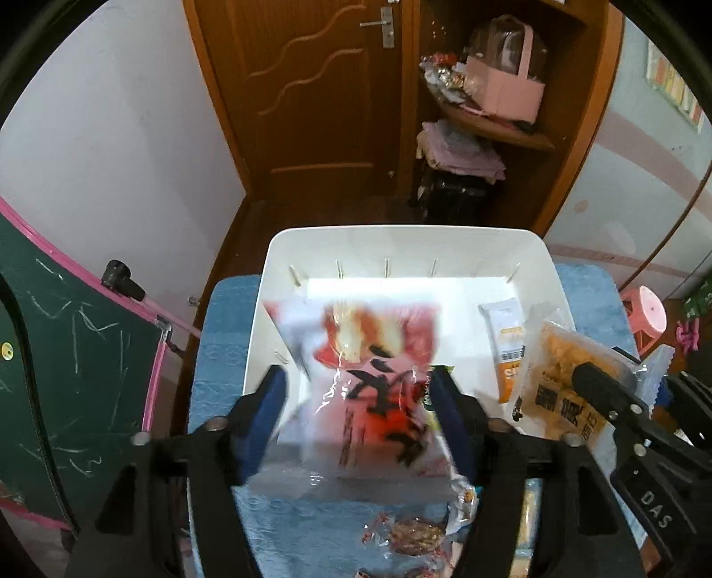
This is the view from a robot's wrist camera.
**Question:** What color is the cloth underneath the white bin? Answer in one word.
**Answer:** Blue

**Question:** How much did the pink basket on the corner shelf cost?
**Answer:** I can't tell its price from the photo.

**Question:** Give me the depth of the white bin at (543, 267).
**Answer:** Maybe 26cm.

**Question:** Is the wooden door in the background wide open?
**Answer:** No, it's closed.

